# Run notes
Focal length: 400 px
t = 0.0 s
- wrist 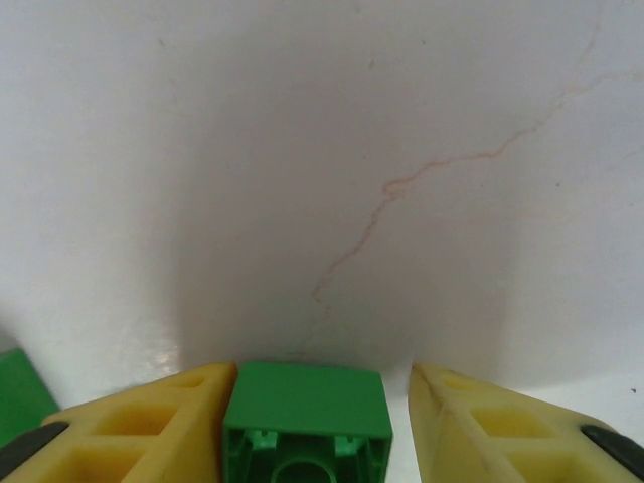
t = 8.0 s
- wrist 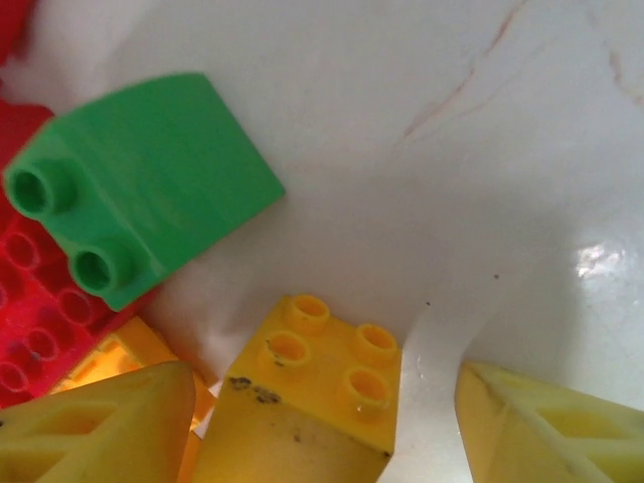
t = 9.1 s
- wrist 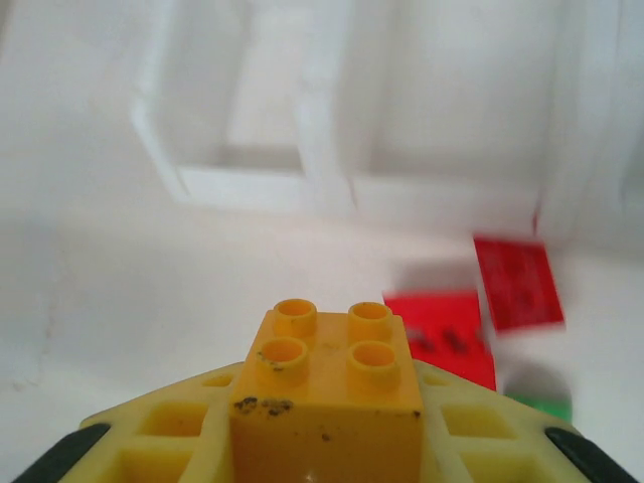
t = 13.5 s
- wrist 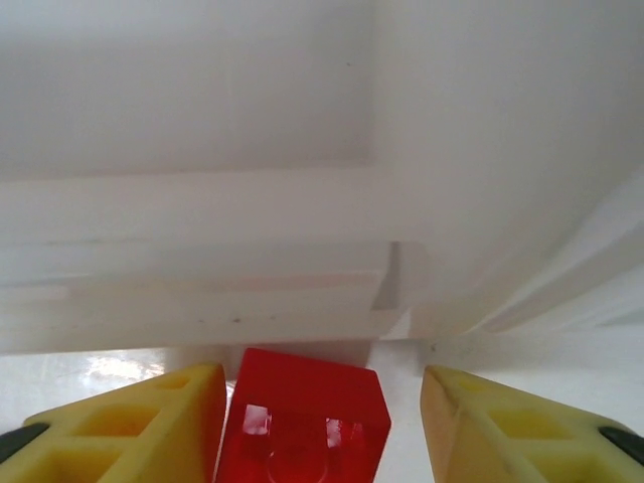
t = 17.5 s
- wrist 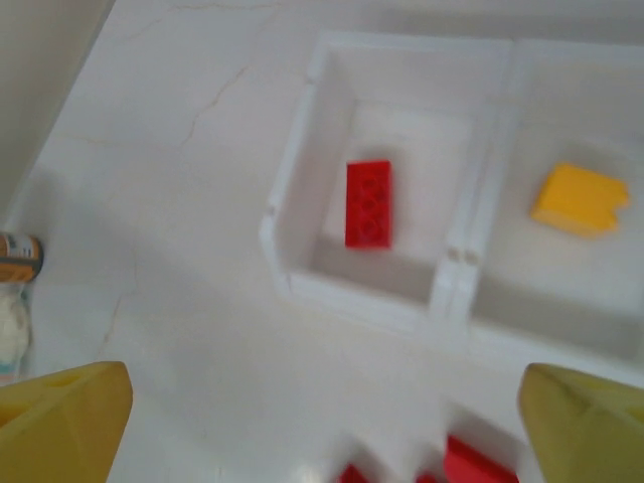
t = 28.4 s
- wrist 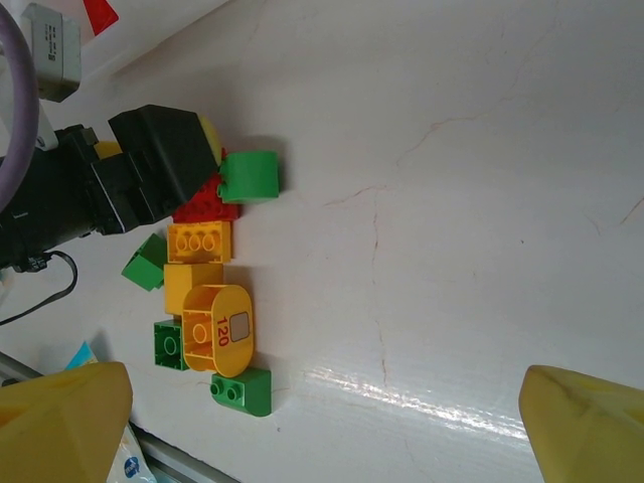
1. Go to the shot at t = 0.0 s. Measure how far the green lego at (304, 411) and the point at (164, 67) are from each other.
~7.0 centimeters.
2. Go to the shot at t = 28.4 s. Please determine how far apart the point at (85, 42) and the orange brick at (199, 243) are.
~25.2 centimeters.
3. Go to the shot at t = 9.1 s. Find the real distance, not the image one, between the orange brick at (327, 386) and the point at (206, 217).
~25.5 centimeters.
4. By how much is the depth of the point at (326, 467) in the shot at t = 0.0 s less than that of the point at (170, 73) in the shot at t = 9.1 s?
17.3 centimeters.
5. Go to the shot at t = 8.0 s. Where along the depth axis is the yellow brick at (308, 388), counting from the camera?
~7.0 centimeters.
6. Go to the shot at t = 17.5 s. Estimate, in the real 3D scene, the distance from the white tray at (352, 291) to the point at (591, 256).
~15.6 centimeters.
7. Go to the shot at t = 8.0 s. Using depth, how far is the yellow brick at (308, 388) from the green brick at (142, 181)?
~4.5 centimeters.
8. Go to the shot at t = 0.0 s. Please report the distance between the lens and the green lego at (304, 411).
~7.6 centimeters.
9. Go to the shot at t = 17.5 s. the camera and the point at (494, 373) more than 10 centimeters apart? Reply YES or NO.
YES.
